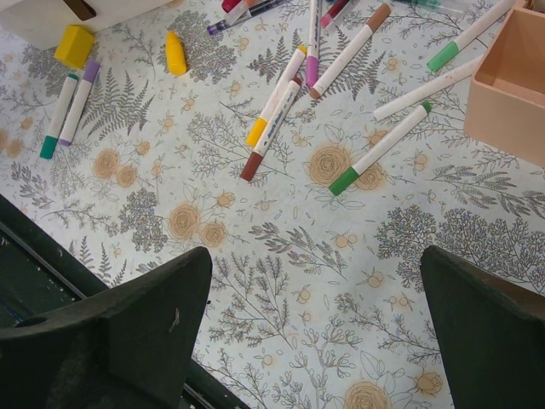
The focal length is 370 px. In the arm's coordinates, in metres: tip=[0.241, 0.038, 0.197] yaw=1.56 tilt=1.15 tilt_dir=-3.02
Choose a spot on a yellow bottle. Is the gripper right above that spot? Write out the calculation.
Yellow bottle: pixel (174, 50)
Spot straight below the gripper: (381, 282)
Offset right in the image ≈ -0.233 m
Offset up in the image ≈ 0.282 m
Image right, in the arm's axes = (cos(yaw), sin(yaw)) = (cos(1.56), sin(1.56)) = (0.011, 1.000)
Image up, in the arm's axes = (-sin(yaw), cos(yaw)) = (-1.000, 0.011)
Move = offset right × image right + offset up × image up = -0.233 × (0.011, 1.000) + 0.282 × (-1.000, 0.011) = (-0.285, -0.230) m
Goal = tip + move = (0.241, 0.038) + (-0.285, -0.230) = (-0.044, -0.192) m
Length of the move = √((-0.285)² + (-0.230)²) = 0.366 m
Lined up (within 0.02 m)? 0.366 ≥ 0.02, so no
